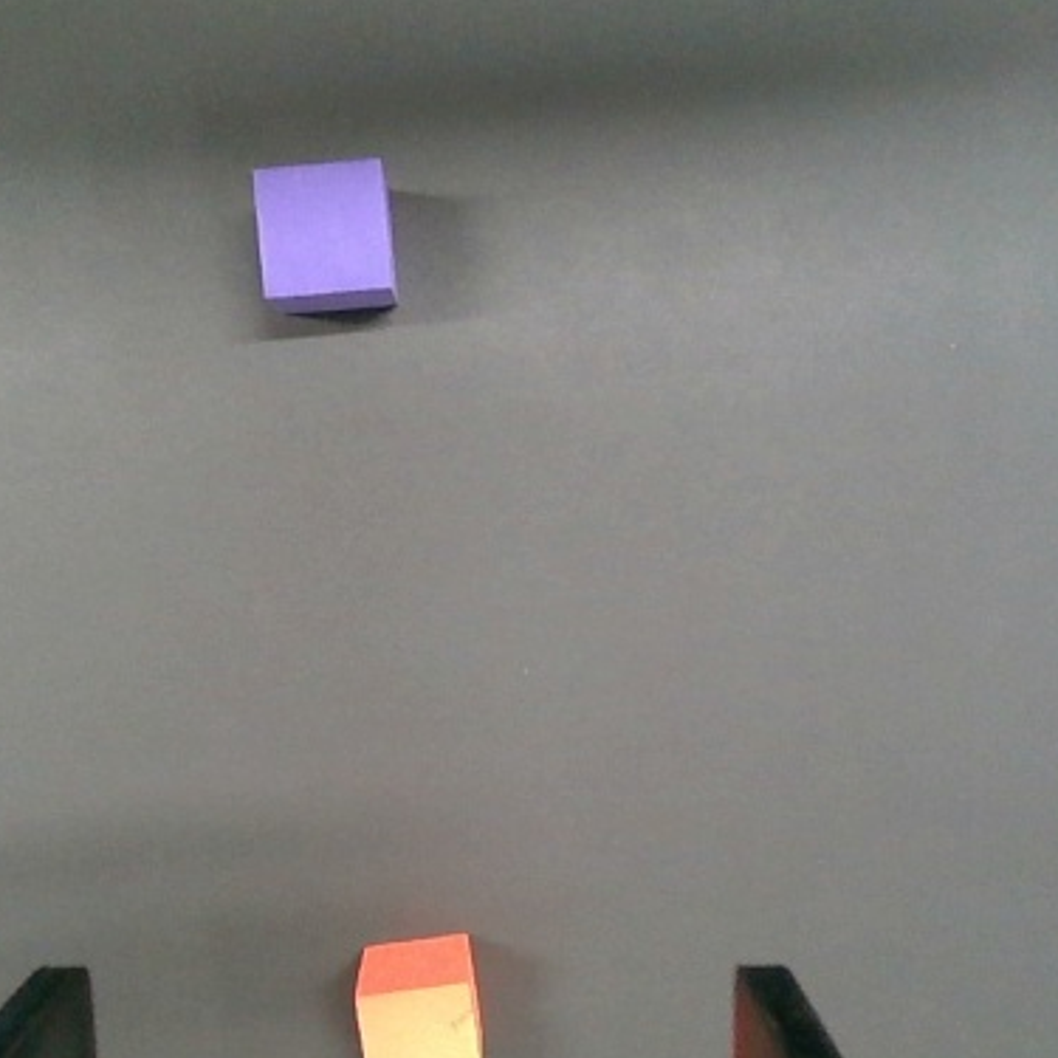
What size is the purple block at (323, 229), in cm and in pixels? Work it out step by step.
Actual span ≈ 6.8 cm
Edge pixels: (318, 166), (331, 312)
Apparent span = √((331 - 318)² + (312 - 166)²) = 147 px
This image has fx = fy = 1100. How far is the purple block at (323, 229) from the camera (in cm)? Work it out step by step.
Distance = focal length · actual span / apparent span = 1100 · 6.8 / 147 = 50.9 cm
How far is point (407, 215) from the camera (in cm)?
57.2
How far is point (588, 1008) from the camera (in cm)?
63.8
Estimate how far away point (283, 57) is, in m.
0.561
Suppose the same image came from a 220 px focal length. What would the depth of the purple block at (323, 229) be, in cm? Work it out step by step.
Distance = focal length · actual span / apparent span = 220 · 6.8 / 147 = 10.2 cm
